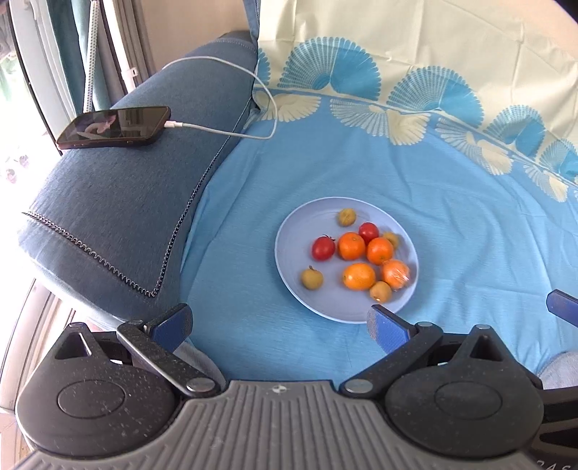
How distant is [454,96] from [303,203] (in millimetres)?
552

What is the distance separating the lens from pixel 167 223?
315 mm

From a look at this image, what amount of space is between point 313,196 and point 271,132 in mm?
204

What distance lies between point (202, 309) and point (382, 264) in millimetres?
235

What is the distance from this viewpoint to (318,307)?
12.37 inches

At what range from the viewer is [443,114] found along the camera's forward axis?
1.746ft

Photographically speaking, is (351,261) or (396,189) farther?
(396,189)

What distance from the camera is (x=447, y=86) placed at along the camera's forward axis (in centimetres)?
51.4

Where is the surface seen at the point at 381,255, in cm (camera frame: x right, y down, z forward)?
(12.9, 1.6, 33.2)

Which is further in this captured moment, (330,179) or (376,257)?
(330,179)

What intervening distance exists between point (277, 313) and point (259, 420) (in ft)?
0.892

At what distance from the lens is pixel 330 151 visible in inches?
19.62

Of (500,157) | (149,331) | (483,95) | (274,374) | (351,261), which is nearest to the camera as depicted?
(149,331)

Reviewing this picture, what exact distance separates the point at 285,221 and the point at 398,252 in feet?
0.542

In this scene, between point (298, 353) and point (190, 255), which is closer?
point (298, 353)

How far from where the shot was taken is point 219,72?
1.426ft

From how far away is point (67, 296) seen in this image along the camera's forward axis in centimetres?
22.5

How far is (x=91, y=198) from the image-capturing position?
22.4 centimetres

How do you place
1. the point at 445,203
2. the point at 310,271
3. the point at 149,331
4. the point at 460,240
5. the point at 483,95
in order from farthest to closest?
the point at 483,95 → the point at 445,203 → the point at 460,240 → the point at 310,271 → the point at 149,331

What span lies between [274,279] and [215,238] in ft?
0.348

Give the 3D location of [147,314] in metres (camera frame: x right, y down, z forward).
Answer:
(-0.149, 0.080, 0.266)

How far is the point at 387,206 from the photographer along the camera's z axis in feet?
1.382

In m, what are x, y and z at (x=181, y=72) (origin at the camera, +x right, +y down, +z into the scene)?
(-0.182, -0.307, 0.394)
